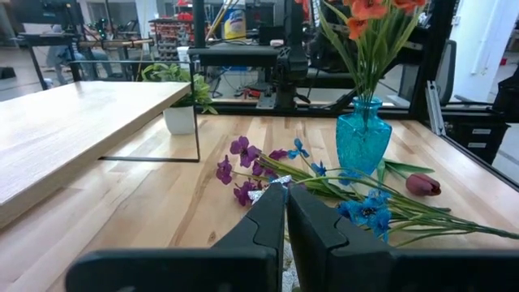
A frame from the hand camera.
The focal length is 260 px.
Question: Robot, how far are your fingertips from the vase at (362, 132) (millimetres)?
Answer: 346 millimetres

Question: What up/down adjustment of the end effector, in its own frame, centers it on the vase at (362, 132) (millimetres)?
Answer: 63 millimetres down

